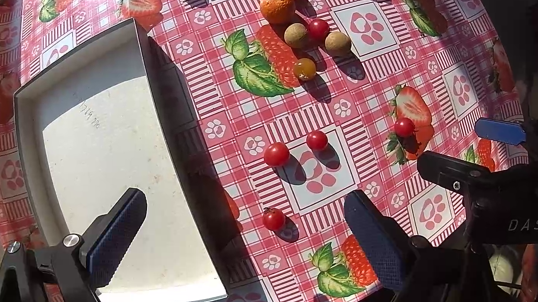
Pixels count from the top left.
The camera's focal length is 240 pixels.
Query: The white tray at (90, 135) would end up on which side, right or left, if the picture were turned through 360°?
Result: left
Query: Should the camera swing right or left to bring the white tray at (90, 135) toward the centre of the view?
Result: left
